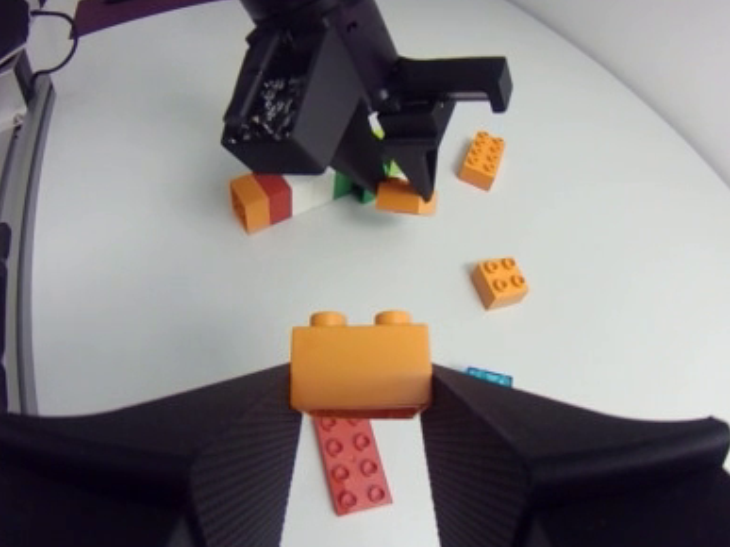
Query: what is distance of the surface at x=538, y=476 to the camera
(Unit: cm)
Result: 4.0
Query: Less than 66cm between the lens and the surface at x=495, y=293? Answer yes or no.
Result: Yes.
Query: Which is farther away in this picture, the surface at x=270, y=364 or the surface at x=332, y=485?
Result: surface at x=270, y=364
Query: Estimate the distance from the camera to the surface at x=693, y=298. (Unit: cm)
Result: 34.3
